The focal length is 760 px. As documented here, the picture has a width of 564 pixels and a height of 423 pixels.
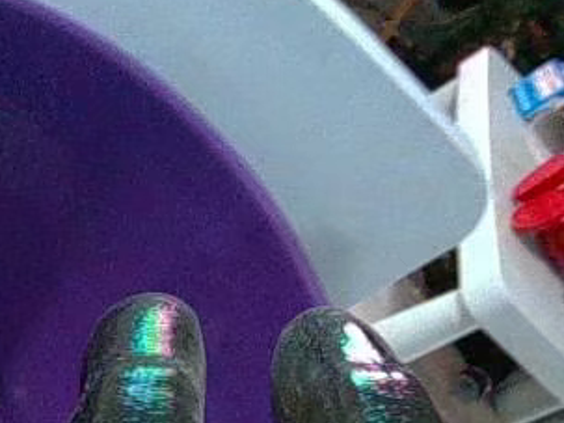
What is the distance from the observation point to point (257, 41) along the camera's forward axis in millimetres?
354

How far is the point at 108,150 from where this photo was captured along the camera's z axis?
0.323 meters

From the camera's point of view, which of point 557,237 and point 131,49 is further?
point 557,237

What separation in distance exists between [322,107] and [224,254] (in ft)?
0.300

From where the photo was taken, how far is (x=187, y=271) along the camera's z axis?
341 mm

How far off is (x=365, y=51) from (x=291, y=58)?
0.034 m

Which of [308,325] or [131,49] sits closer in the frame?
[308,325]

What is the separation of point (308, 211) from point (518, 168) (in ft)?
2.070

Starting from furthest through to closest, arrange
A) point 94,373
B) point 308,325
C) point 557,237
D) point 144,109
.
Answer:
point 557,237 > point 144,109 > point 308,325 > point 94,373

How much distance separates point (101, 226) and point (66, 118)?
59 mm

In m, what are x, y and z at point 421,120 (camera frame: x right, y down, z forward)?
(0.066, -0.043, 0.380)

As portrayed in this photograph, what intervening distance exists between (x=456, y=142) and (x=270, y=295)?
13.2 cm

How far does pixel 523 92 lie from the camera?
1100 mm

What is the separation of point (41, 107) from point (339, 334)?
0.245m

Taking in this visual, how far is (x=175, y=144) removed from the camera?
0.318 metres

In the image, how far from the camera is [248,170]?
0.324 meters

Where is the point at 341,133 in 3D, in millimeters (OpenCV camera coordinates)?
(28, -37, 381)

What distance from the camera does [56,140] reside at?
12.47 inches

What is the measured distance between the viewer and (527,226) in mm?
856

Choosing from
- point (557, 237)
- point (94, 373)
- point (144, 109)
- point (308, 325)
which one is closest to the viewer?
point (94, 373)

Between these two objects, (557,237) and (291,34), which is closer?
(291,34)

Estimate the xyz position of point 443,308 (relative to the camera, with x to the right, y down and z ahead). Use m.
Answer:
(0.169, 0.104, 0.824)

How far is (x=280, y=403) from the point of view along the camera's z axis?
0.314ft
